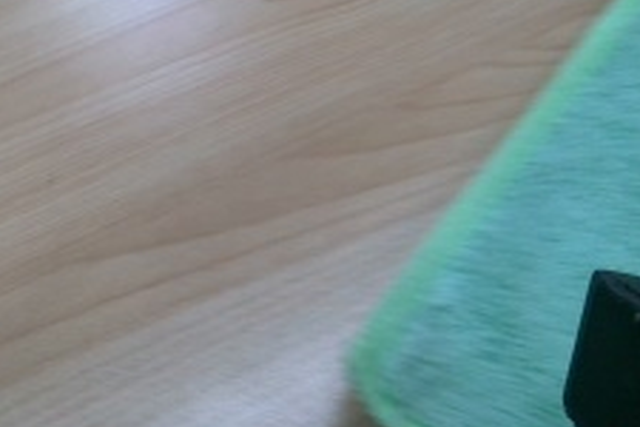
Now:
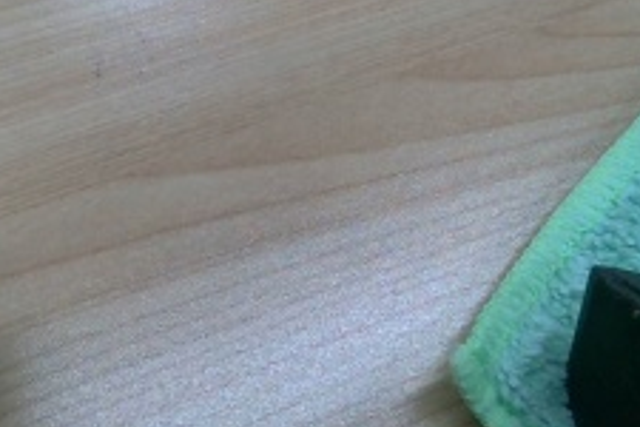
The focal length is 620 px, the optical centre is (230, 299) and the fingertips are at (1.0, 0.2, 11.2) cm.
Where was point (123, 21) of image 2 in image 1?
[70, 136]
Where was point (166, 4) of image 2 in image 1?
[103, 118]
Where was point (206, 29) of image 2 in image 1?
[134, 135]
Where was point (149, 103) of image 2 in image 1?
[91, 201]
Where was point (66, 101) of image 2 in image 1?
[27, 206]
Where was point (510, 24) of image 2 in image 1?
[377, 103]
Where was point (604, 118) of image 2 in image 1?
[454, 173]
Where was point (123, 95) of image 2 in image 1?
[71, 196]
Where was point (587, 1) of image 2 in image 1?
[440, 77]
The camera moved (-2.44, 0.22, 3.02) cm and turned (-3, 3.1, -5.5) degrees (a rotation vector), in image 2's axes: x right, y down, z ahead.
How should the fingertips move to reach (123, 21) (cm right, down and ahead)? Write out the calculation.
Match in image 1: (70, 136)
Lens distortion: small
Corrected for the turn = (70, 136) rotated by (3, -3.1, 5.5) degrees = (49, 81)
Parallax in x = 49 − 123 = -74 px
Pixels from centre = 49 − 230 = -181 px
Depth = (focal length × move right − pixels from centre × move ahead) / parallax = (620 × (-2.44) − (-181) × 3.02) / (-74) = (-1512.8 − (-546.62)) / (-74) = -966.18 / (-74) = 13.1 cm
Right of the camera = (x − centre x) × depth / focal length = (123 − 230) × 13.1 / 620 = -2.3 cm
Down from the camera = (y − centre y) × depth / focal length = (21 − 299) × 13.1 / 620 = -5.9 cm
From the fingertips = (right, down, depth) − fingertips = (-2.3, -5.9, 13.1) − (1.0, 0.2, 11.2) = (-3.3, -6.1, 1.9) cm
Between the fingers? no
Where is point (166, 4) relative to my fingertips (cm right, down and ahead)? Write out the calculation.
Match in image 1: (103, 118)
Lens distortion: small
Corrected for the turn = (103, 118) rotated by (3, -3.1, 5.5) degrees = (85, 66)
Parallax in x = 85 − 166 = -81 px
Pixels from centre = 85 − 230 = -145 px
Depth = (focal length × move right − pixels from centre × move ahead) / parallax = (620 × (-2.44) − (-145) × 3.02) / (-81) = (-1512.8 − (-437.9)) / (-81) = -1074.9 / (-81) = 13.3 cm
Right of the camera = (x − centre x) × depth / focal length = (166 − 230) × 13.3 / 620 = -1.4 cm
Down from the camera = (y − centre y) × depth / focal length = (4 − 299) × 13.3 / 620 = -6.3 cm
From the fingertips = (right, down, depth) − fingertips = (-1.4, -6.3, 13.3) − (1.0, 0.2, 11.2) = (-2.4, -6.5, 2.1) cm
Between the fingers? no
